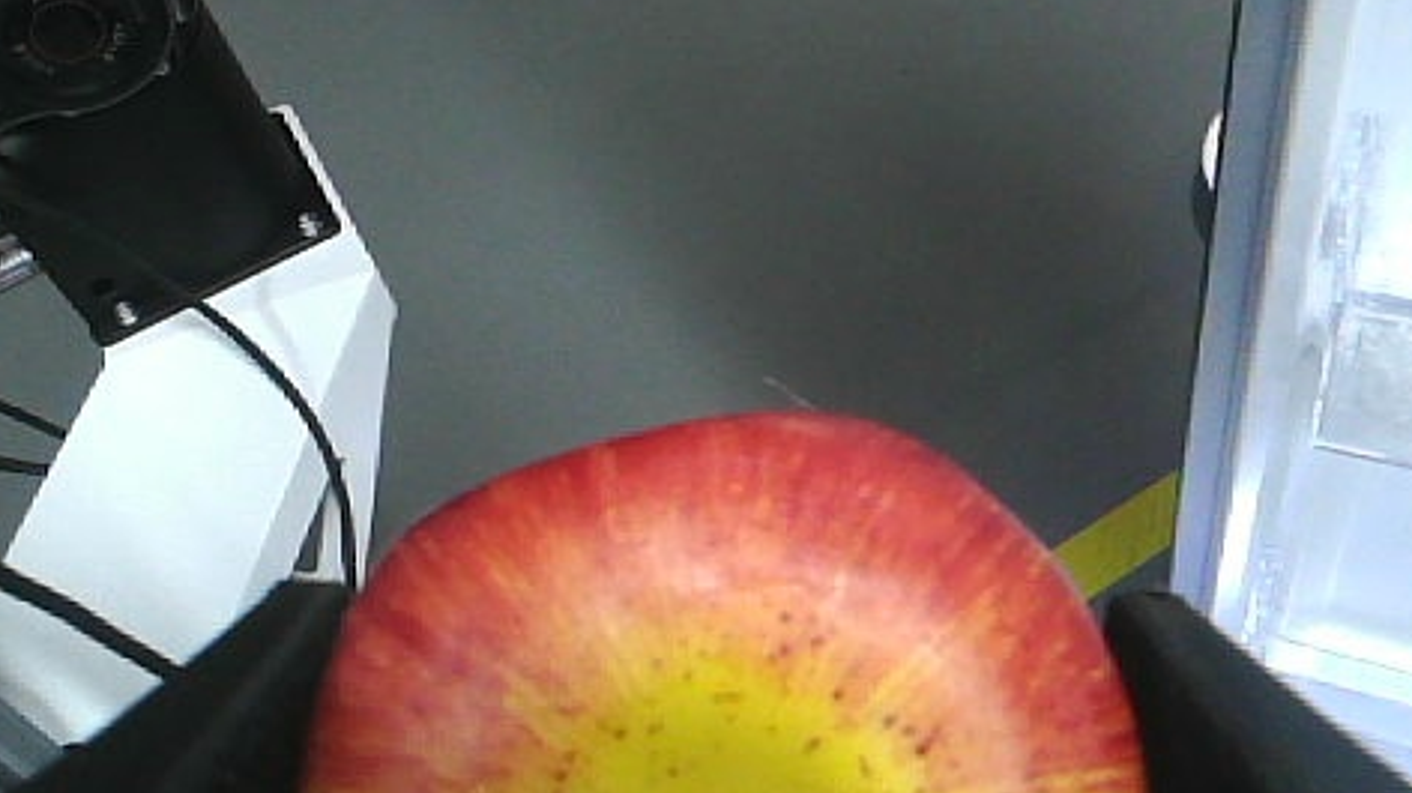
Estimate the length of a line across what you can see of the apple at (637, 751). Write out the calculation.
True span ≈ 5.5 cm
Edges: (309, 751), (1138, 751)
Span in pixels = 1138 - 309 = 829 px
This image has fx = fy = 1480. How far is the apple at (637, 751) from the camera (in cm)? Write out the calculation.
Distance from the camera = focal length · true span / span in pixels = 1480 · 5.5 / 829 = 9.8 cm
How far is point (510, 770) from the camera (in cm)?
9.3
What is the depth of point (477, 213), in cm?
165.6
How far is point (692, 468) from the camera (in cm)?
10.4
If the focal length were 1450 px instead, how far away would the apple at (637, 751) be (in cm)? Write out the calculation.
Distance from the camera = focal length · true span / span in pixels = 1450 · 5.5 / 829 = 9.6 cm
